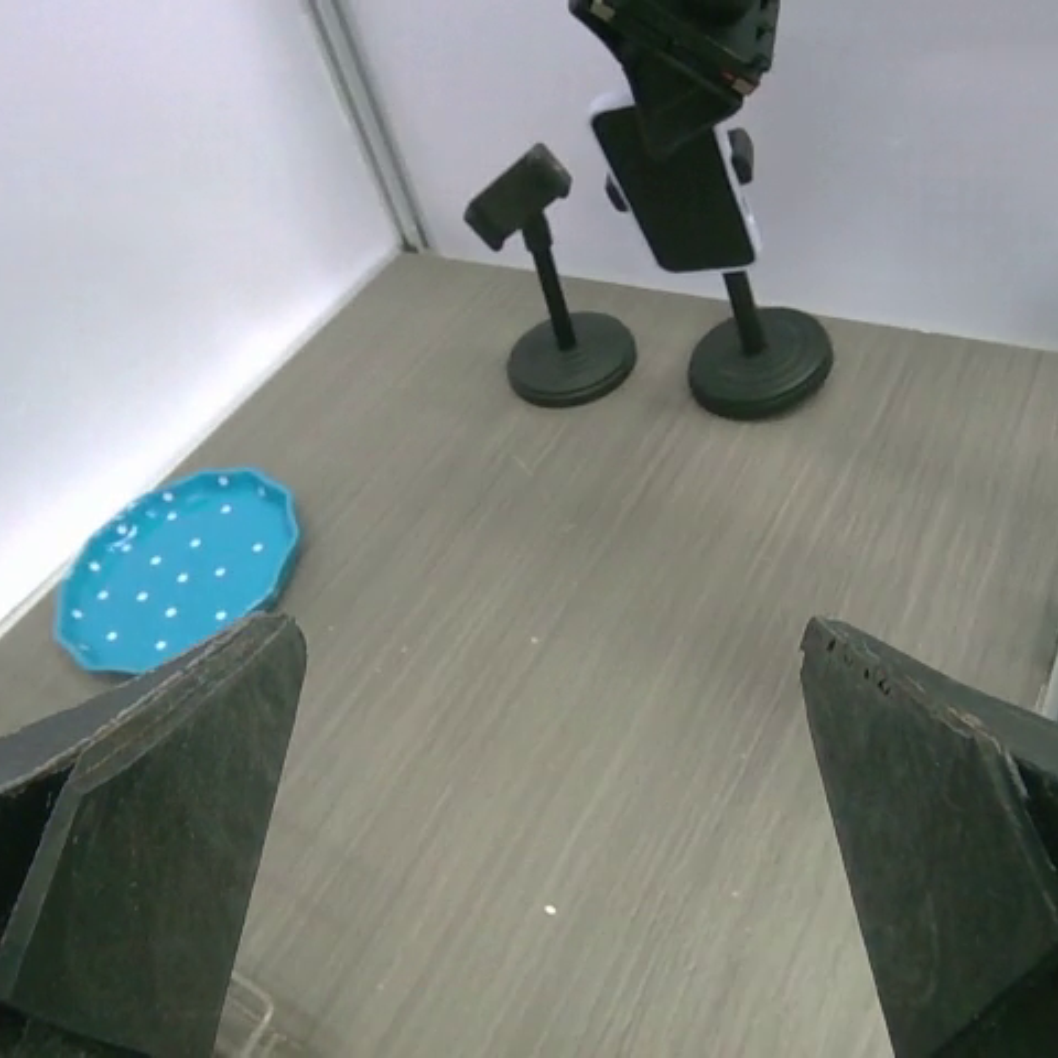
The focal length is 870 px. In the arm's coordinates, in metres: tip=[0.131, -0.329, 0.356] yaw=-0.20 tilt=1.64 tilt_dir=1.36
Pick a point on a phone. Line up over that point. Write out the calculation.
Phone: at (675, 188)
Spot straight below the gripper: below the picture
Gap right in the picture: about 0.045 m
Gap up in the picture: about 0.419 m
Picture right, in the arm's axes = (cos(yaw), sin(yaw)) = (cos(-0.20), sin(-0.20)) = (0.980, -0.199)
Picture up, in the arm's axes = (-sin(yaw), cos(yaw)) = (0.199, 0.980)
Move = gap right * picture right + gap up * picture up = 0.045 * (0.980, -0.199) + 0.419 * (0.199, 0.980) = (0.127, 0.402) m
Goal = tip + move = (0.131, -0.329) + (0.127, 0.402) = (0.258, 0.073) m
Length of the move = sqrt(0.127^2 + 0.402^2) = 0.422 m
Already lined up (within 0.02 m)? 0.422 >= 0.02, so no
